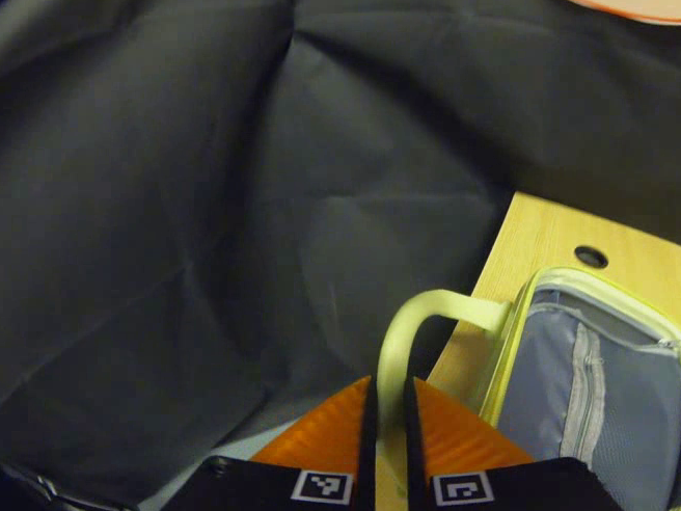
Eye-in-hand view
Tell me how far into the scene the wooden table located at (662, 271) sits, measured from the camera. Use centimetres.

About 32.3 centimetres.

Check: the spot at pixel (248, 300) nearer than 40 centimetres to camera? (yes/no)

No.

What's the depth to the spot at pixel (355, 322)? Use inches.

Estimated at 31.4 inches.

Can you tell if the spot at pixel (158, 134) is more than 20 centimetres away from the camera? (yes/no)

Yes.

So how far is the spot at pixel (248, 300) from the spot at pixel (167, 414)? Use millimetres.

Approximately 327 millimetres.

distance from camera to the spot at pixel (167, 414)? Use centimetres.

About 52.5 centimetres.

